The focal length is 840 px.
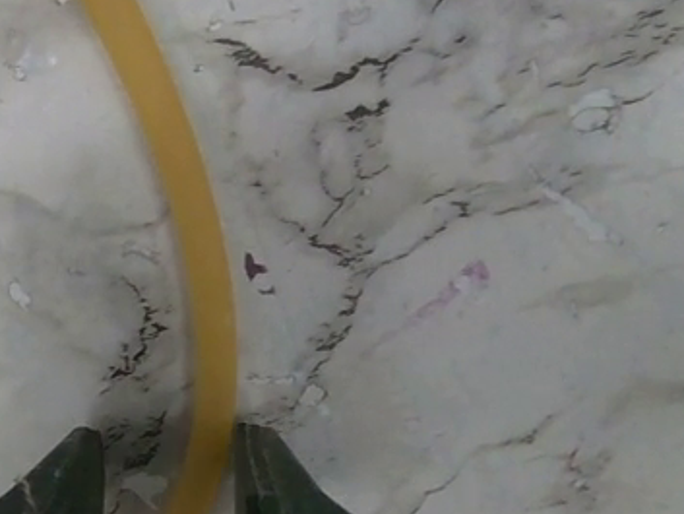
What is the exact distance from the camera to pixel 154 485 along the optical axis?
0.15m

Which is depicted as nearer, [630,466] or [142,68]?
[142,68]

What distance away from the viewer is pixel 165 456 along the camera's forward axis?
0.15 metres

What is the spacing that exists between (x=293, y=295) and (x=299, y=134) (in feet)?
0.09

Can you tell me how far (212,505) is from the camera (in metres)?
0.15

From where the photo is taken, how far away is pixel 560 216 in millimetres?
153

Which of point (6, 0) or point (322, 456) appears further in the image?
point (322, 456)

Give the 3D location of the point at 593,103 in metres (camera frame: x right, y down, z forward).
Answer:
(0.040, -0.024, 0.147)

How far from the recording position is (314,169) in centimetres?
13.9

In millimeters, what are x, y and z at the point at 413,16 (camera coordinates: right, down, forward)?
(10, -36, 135)

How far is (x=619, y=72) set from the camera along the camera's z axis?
0.15 m

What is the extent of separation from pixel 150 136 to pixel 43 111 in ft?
0.05

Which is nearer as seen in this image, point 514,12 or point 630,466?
point 514,12

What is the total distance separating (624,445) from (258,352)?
0.08 m

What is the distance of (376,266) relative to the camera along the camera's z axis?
14.7cm

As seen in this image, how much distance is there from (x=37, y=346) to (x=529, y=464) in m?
0.10

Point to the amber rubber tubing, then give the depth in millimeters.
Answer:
(175, 154), 132 millimeters

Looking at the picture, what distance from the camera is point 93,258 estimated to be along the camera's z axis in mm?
134
